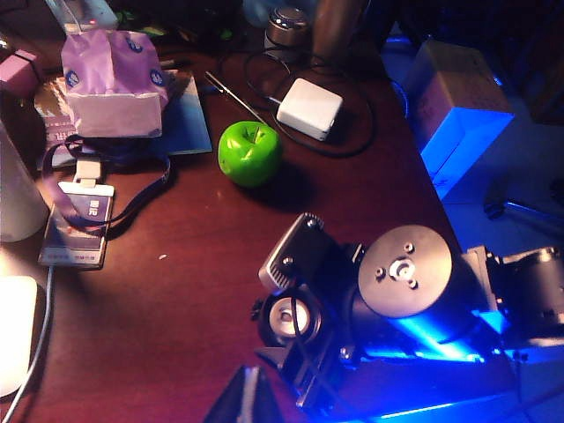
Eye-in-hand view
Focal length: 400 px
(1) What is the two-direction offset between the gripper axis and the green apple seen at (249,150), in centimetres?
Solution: Left by 4.1 centimetres, then down by 8.3 centimetres.
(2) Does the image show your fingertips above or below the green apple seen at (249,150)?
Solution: Below.
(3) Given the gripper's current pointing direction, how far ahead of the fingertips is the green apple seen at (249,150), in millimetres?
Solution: About 377 millimetres.
